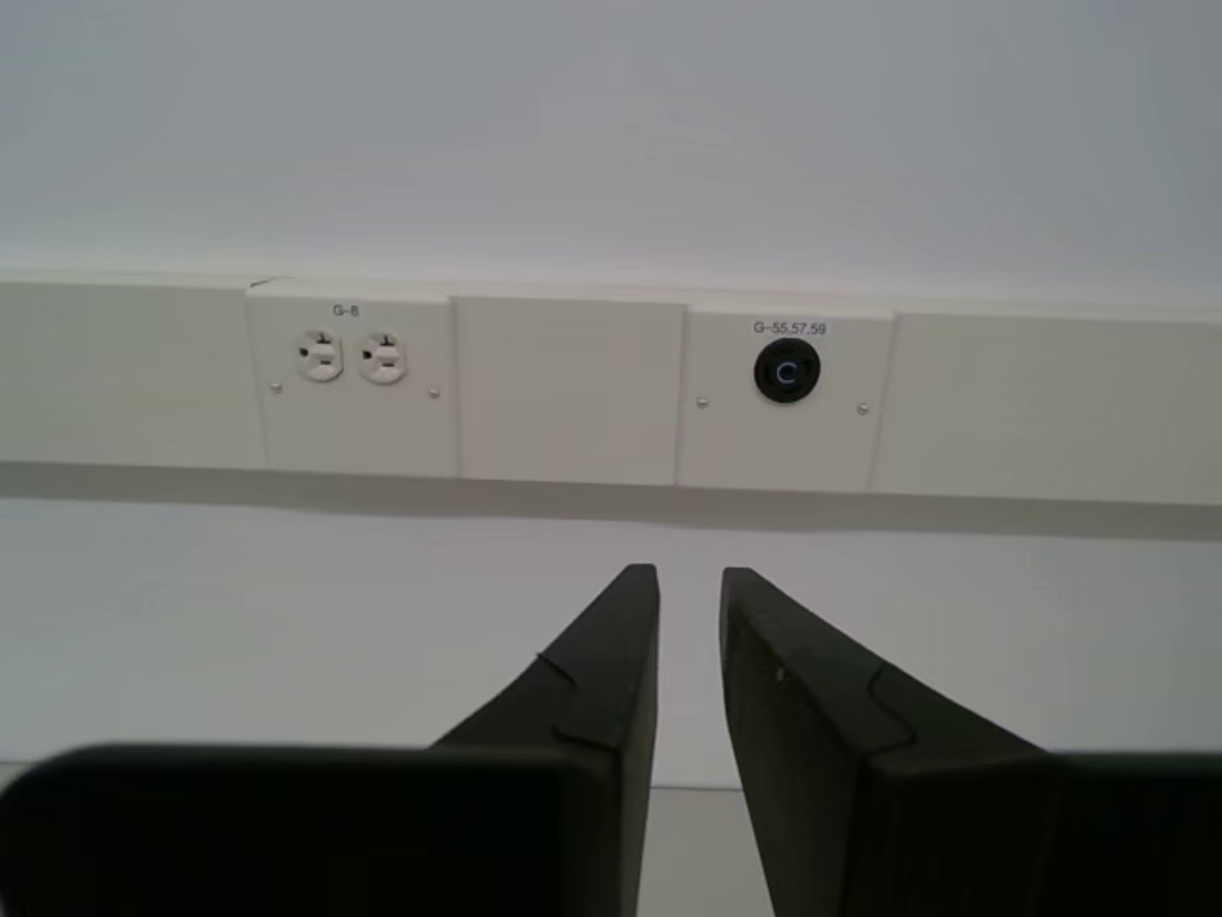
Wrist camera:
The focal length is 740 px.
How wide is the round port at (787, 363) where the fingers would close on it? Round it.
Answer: 0.04 m
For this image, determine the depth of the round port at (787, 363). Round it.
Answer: 0.46 m
